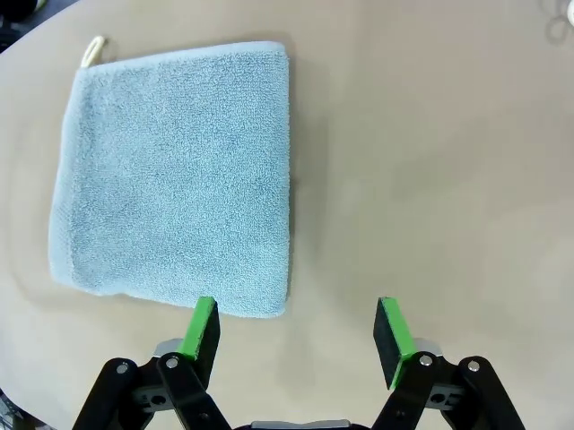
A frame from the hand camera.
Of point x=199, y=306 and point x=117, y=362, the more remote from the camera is point x=199, y=306.
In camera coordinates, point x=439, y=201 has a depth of 0.19 meters.
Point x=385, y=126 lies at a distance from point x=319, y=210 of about 0.07 meters.
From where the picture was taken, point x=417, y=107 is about 0.18 meters away.
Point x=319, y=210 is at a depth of 0.21 meters.
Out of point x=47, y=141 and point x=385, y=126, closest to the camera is point x=385, y=126.
